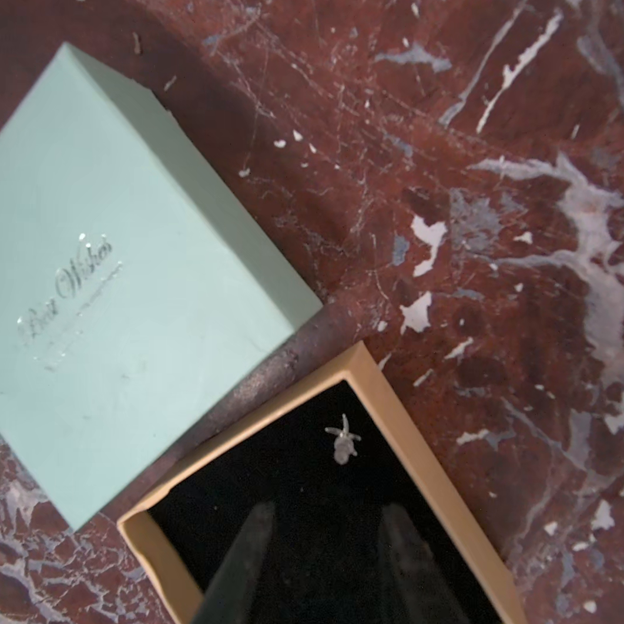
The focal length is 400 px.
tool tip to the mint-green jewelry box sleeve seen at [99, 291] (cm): 8.1
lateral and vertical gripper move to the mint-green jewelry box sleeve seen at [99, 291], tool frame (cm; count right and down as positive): [-6.1, -4.1]
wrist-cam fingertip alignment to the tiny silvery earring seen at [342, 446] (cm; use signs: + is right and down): [+0.5, -0.2]
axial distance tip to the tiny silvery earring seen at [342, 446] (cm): 2.0
